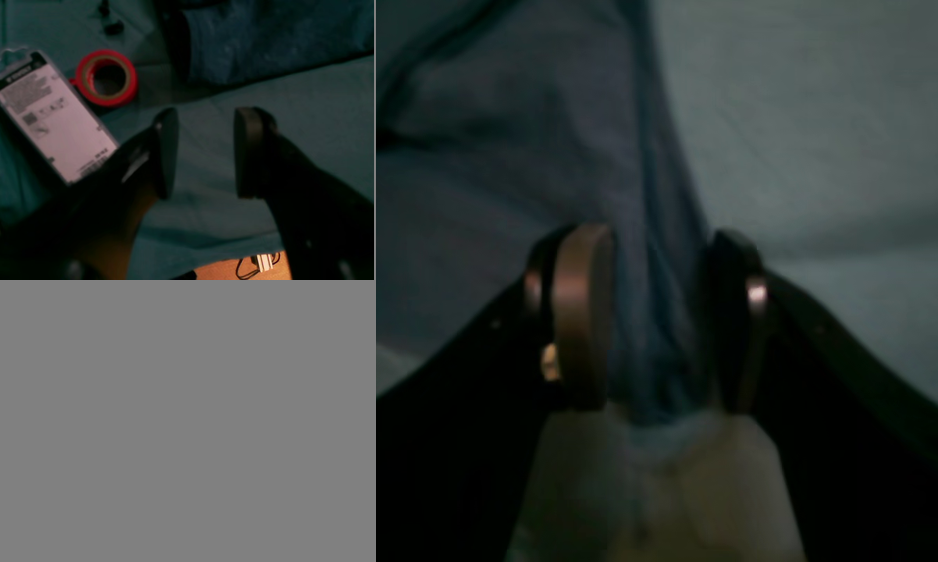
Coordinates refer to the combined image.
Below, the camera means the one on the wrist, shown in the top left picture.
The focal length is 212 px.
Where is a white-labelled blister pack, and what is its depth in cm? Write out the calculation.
Position in the image: (52, 115)
Endpoints: (23, 133), (75, 91)
Span in pixels = sqrt((75 - 23)**2 + (133 - 91)**2) = 67 px
Physical span ~ 4.8 cm
Distance from the camera = focal length * physical span / span in pixels = 212 * 4.8 / 67 = 15.2 cm
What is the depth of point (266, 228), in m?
0.203
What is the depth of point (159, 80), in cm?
19.5
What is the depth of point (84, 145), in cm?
16.6
